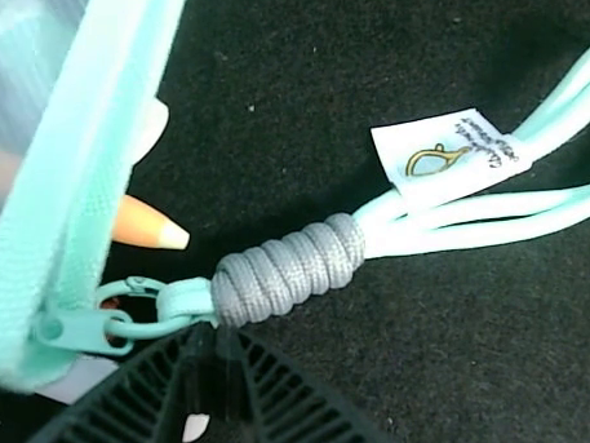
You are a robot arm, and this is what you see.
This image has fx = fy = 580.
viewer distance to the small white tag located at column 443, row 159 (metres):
0.16
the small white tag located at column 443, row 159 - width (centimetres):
3
